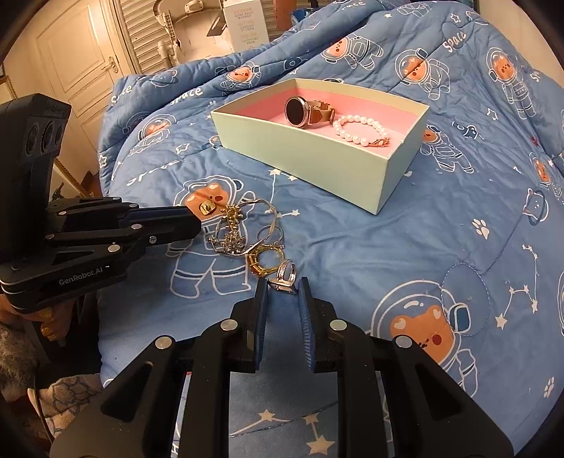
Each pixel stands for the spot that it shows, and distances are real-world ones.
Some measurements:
Prompt: What's the straight distance from the point at column 318, row 209 over to the point at column 351, row 70?
Response: 0.318m

Prompt: Estimate the distance from the camera to the point at column 151, row 132.
Response: 0.305m

Prompt: What's the camera depth reading for the point at column 318, row 209?
Response: 0.162m

Prompt: Let me check the distance from the point at column 453, row 187 to the point at column 151, row 132.
Response: 0.439m

